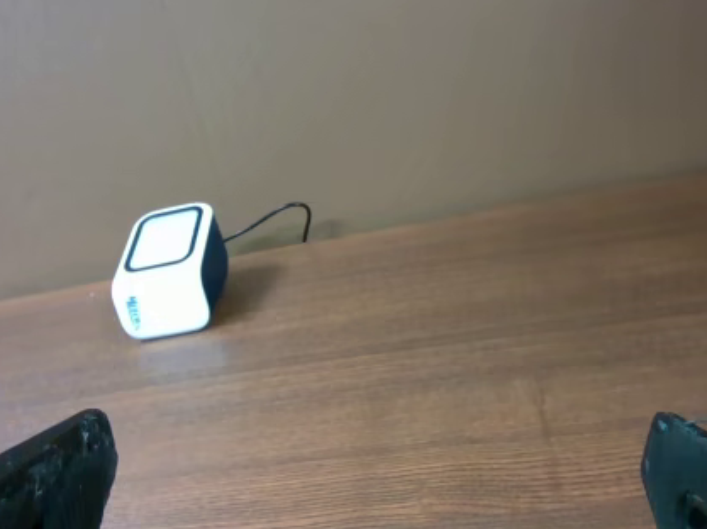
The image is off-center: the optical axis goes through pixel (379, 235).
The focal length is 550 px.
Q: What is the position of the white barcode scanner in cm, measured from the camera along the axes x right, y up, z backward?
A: [-19.1, -3.2, -50.6]
